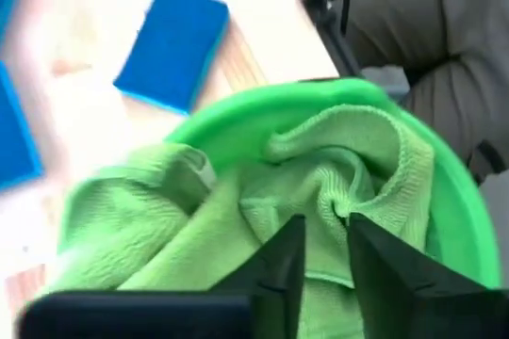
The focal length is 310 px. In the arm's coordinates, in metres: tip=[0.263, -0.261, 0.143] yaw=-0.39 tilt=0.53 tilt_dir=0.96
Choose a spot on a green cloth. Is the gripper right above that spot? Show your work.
Green cloth: pixel (307, 203)
Spot straight below the gripper: (290, 225)
Gap right in the picture ≈ -0.001 m
Gap up in the picture ≈ 0.011 m
Picture right, in the arm's axes = (cos(yaw), sin(yaw)) = (cos(-0.39), sin(-0.39)) = (0.925, -0.380)
Picture up, in the arm's axes = (-sin(yaw), cos(yaw)) = (0.380, 0.925)
Move = gap right × picture right + gap up × picture up = -0.001 × (0.925, -0.380) + 0.011 × (0.380, 0.925) = (0.003, 0.011) m
New position = tip + move = (0.263, -0.261) + (0.003, 0.011) = (0.266, -0.250) m
Distance to move = √(0.003² + 0.011²) = 0.011 m
Lined up (within 0.02 m)? 0.011 < 0.02, so yes
